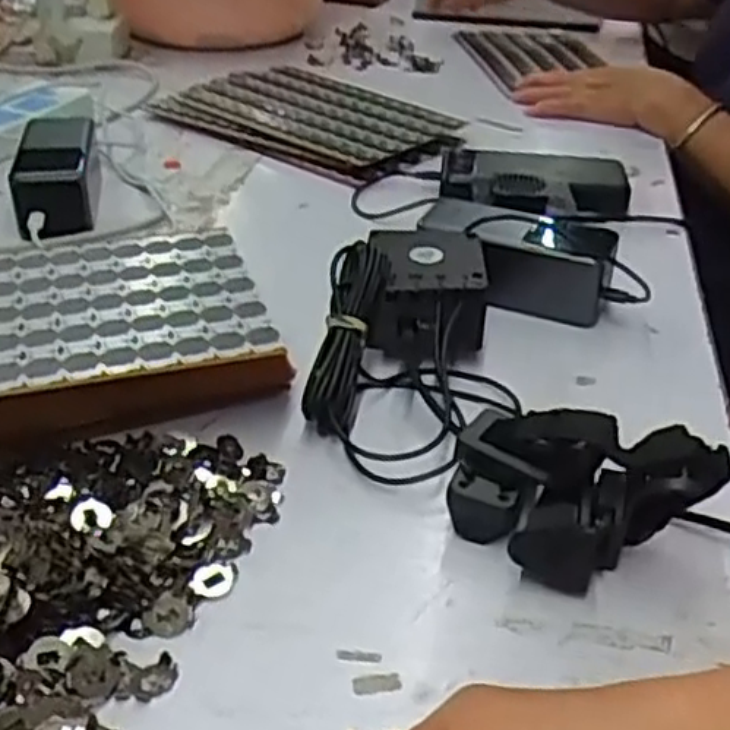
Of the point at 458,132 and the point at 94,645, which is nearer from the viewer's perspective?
the point at 94,645

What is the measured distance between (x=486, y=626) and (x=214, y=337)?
0.20 m

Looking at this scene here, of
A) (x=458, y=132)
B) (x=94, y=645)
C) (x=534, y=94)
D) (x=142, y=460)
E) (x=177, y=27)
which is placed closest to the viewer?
(x=94, y=645)

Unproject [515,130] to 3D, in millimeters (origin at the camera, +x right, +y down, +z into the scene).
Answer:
(152, -235, 941)

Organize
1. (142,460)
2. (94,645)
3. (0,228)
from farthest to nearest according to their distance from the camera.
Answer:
(0,228), (142,460), (94,645)

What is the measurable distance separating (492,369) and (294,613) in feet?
0.72

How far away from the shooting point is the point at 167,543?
41.9 centimetres

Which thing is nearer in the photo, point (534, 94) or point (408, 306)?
point (408, 306)

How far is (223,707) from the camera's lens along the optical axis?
0.37m

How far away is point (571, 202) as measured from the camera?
71.5 cm

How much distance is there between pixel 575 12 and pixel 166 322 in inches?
36.71

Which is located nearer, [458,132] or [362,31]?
[458,132]

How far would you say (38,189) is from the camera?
0.69 m

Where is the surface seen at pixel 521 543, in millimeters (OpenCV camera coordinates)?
(69, 79, 408)

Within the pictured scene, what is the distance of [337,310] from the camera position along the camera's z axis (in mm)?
523

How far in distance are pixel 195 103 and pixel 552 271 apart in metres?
0.49

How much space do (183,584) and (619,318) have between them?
34.4 cm

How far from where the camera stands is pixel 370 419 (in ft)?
1.75

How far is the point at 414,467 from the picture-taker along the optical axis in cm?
47.2

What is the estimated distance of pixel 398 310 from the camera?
0.55 m

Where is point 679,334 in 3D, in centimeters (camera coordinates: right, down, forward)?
(20.6, -2.0, 60.6)

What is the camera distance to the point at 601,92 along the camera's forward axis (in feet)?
3.13

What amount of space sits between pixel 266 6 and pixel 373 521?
34.13 inches
